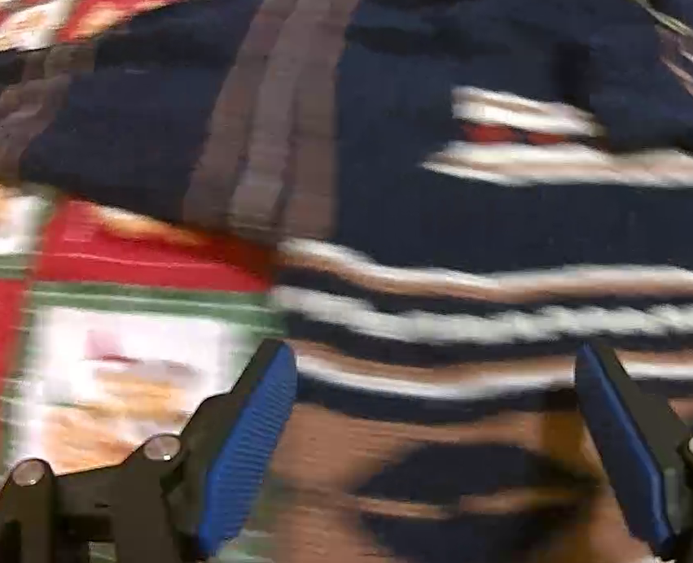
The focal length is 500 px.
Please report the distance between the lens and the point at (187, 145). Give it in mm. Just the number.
184
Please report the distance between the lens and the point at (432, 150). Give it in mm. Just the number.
171
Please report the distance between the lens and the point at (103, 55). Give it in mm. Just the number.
234
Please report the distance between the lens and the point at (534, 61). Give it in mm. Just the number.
196
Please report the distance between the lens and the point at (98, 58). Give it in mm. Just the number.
233
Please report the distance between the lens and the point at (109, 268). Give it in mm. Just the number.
162
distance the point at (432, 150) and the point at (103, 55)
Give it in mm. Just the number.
196
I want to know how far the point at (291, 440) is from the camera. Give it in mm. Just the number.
119
